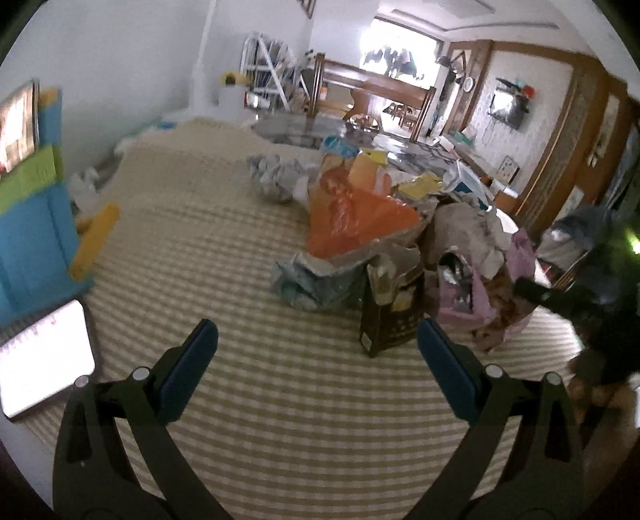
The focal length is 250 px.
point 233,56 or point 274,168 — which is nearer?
point 274,168

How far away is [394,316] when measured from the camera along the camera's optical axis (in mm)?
160

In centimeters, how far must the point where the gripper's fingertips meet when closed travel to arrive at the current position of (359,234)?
7.1

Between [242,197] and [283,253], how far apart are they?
4.15 inches

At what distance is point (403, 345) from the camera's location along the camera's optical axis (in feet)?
0.626

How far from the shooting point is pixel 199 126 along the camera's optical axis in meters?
0.378

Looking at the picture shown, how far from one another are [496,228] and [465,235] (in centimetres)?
4.4

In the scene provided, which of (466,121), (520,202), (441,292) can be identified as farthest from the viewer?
(466,121)

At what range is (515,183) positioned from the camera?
2119mm

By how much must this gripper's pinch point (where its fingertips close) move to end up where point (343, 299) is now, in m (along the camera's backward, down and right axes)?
(-0.064, 0.004, 0.020)

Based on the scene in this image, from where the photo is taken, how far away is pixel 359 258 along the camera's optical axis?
6.70 inches

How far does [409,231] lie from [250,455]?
0.603 ft

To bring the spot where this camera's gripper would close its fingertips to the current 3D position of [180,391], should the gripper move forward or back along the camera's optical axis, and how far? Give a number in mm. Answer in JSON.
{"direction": "back", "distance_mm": 65}

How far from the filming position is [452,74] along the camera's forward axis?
335.2cm

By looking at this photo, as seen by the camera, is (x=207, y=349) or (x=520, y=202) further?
(x=520, y=202)

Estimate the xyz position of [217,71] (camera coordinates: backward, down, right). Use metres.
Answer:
(-0.691, -0.678, -0.384)

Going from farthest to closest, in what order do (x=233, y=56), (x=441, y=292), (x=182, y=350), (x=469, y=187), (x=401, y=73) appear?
(x=401, y=73)
(x=233, y=56)
(x=469, y=187)
(x=441, y=292)
(x=182, y=350)

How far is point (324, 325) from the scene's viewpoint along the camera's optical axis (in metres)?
0.193

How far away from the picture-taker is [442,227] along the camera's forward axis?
161mm

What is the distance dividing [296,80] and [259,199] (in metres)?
1.636

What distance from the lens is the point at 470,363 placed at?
0.226 feet

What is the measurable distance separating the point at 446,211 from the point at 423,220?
21mm

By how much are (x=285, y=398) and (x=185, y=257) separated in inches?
6.09

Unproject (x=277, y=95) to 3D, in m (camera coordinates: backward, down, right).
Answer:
(-0.985, -0.735, -0.192)

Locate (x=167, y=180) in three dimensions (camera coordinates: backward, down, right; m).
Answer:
(-0.281, -0.097, -0.207)

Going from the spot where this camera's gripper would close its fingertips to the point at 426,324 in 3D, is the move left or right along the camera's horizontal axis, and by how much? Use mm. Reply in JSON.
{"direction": "right", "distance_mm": 48}
